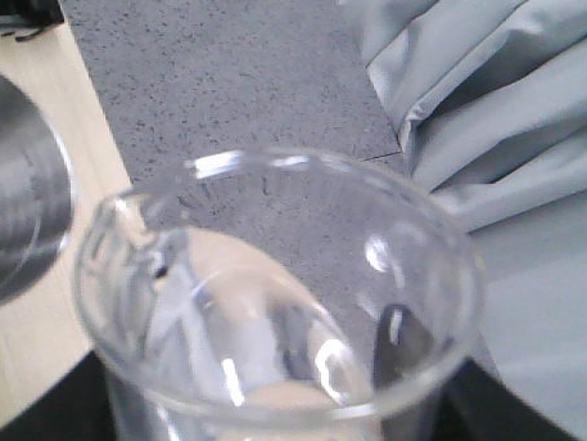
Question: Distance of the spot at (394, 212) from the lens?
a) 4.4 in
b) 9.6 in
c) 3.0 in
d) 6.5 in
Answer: d

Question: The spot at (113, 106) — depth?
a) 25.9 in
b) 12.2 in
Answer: b

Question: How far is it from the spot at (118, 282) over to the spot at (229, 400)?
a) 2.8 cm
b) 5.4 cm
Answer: a

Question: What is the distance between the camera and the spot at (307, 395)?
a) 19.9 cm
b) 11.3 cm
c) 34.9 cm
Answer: b

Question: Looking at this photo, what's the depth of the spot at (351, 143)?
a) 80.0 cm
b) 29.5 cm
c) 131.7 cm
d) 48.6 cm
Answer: d

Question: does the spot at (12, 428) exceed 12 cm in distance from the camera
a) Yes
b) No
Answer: b

